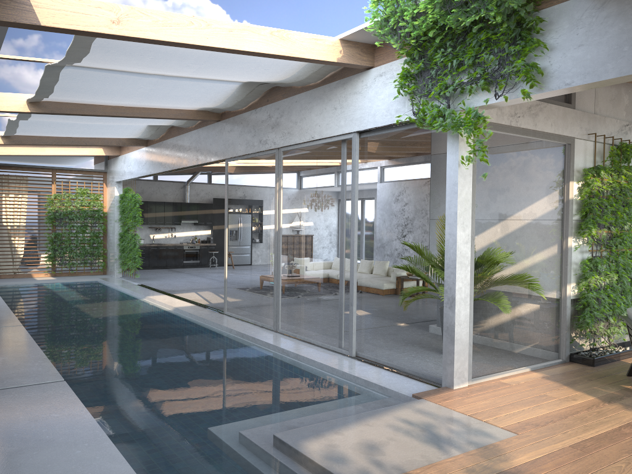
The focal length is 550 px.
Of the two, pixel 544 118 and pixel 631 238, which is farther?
pixel 631 238

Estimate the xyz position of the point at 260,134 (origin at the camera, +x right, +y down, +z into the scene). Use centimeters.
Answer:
(-86, -159, 854)

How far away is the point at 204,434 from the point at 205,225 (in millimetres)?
16118

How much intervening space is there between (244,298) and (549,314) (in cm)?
475

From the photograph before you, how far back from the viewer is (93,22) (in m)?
4.59

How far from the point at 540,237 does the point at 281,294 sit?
3681 millimetres

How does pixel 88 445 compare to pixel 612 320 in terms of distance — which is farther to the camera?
pixel 612 320

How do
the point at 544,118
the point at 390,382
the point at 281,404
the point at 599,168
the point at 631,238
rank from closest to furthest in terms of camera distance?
the point at 281,404, the point at 390,382, the point at 544,118, the point at 599,168, the point at 631,238

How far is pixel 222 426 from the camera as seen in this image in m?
4.51

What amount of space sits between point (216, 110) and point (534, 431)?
7.30m

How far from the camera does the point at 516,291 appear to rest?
595 centimetres

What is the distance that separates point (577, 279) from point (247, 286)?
16.0ft

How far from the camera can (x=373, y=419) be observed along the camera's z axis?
449 centimetres

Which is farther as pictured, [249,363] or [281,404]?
[249,363]

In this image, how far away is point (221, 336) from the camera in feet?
26.6

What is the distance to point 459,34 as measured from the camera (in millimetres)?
5137

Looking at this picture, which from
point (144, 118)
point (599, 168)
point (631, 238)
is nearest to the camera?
point (599, 168)

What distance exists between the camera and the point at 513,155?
585cm

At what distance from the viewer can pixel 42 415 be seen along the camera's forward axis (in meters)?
4.49

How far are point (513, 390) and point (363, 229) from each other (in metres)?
2.46

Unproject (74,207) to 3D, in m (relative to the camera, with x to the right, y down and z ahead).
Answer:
(-6.98, -0.85, 15.85)

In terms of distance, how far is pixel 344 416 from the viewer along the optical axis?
4.80 metres

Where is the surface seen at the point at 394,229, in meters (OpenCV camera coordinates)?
(0.89, -0.08, 6.17)
